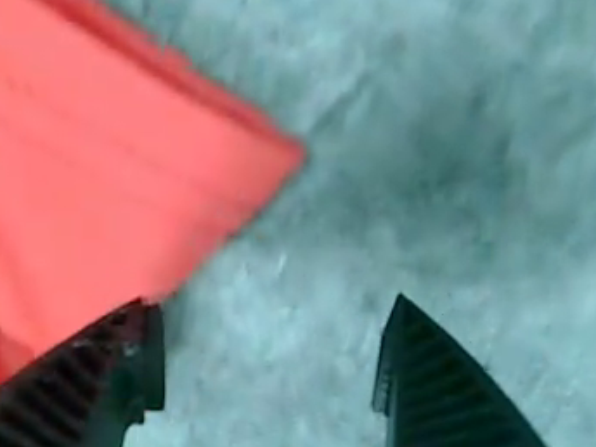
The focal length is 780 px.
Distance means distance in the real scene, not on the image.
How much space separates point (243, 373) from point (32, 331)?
0.042 metres

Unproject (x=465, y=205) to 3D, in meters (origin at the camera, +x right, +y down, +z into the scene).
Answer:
(0.027, -0.003, 0.133)

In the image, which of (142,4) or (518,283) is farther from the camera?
(518,283)

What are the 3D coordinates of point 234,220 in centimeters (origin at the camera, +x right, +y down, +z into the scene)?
(-1.1, 0.0, 13.1)

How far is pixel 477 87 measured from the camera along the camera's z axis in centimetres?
12.0

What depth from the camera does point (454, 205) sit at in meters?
0.133

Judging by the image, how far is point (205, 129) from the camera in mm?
120

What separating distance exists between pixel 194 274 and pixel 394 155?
0.041 m

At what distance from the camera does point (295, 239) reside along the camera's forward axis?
13.6 cm

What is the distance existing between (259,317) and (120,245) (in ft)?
0.099

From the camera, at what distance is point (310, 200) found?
0.131 metres

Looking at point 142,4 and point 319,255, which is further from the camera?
point 319,255

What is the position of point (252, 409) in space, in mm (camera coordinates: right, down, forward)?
(-9, 38, 161)

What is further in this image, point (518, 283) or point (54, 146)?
point (518, 283)

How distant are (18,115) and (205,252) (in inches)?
1.53

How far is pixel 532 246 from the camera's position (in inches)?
5.45

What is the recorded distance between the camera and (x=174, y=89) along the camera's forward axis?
117mm

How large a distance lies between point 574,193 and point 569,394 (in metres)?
0.048

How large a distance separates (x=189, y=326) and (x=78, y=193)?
0.116 ft

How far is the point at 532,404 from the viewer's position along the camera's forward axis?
162 millimetres

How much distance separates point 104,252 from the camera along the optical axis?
5.31 inches
